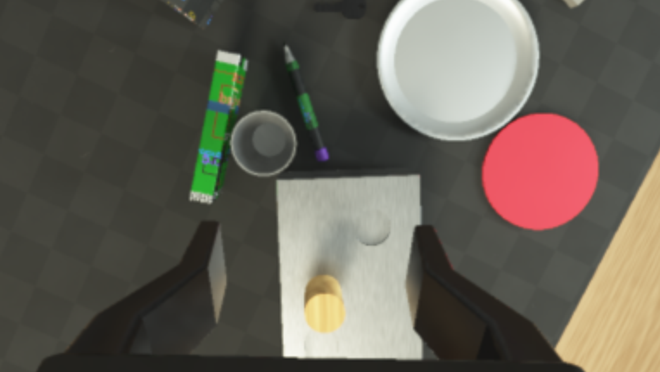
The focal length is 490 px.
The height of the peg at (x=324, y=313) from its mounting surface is 41 millimetres.
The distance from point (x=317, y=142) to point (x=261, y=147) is 48 millimetres.
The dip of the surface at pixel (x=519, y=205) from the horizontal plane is 0 degrees.
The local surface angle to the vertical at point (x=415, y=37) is 90 degrees.
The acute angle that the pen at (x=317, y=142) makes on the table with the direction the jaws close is 70 degrees.
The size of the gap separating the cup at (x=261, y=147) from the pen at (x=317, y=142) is 17 millimetres.
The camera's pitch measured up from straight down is 9 degrees.
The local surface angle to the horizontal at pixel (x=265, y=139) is 1 degree.
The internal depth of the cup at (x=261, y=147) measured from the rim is 58 millimetres.
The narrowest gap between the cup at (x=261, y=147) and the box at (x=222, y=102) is 9 millimetres.
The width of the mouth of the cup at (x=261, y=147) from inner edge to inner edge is 45 millimetres.
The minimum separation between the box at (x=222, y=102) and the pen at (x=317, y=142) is 32 millimetres.
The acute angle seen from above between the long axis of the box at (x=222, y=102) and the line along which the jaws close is 79 degrees.
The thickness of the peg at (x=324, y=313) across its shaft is 29 millimetres.
